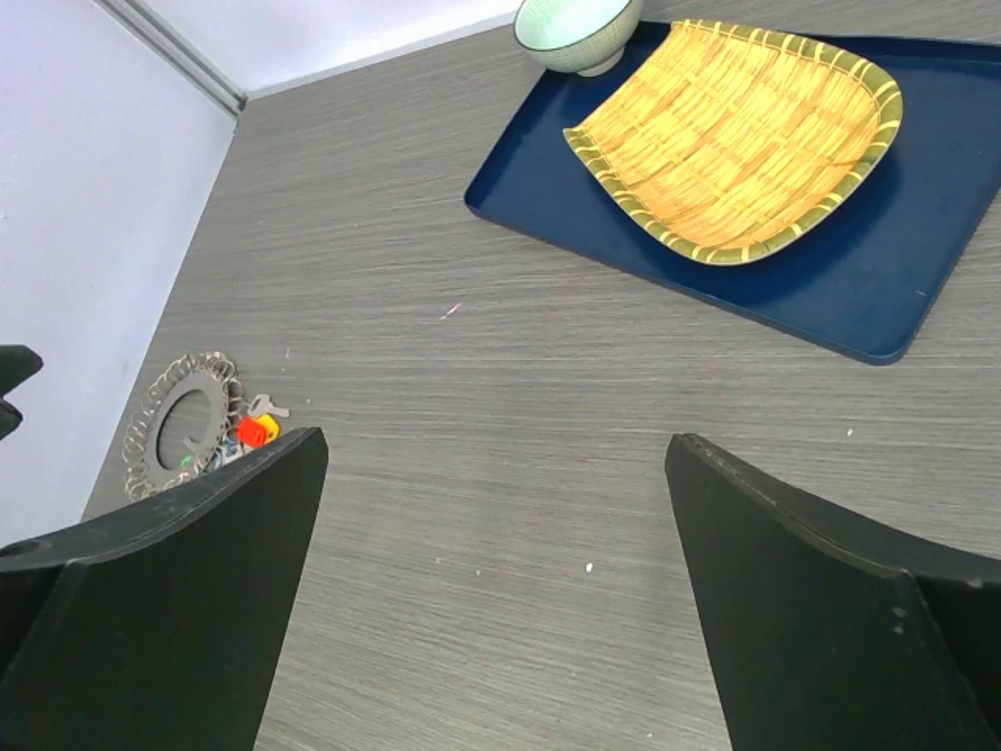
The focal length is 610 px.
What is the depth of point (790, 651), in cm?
8.6
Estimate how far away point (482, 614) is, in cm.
40.8
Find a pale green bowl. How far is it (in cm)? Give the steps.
Pixel: (606, 27)
Edge pixels: (516, 38), (627, 38)
Apparent span = 627 − 516 = 111 px
Actual span ≈ 9.3 cm
Depth = focal length × actual span ÷ apparent span = 610 × 9.3 ÷ 111 = 51.1 cm
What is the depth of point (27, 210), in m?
0.661
